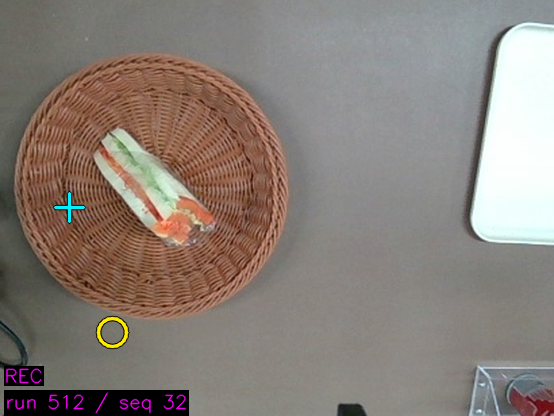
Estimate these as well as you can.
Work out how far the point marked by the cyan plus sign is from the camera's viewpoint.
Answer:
60.2 cm.
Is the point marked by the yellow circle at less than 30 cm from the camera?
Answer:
No.
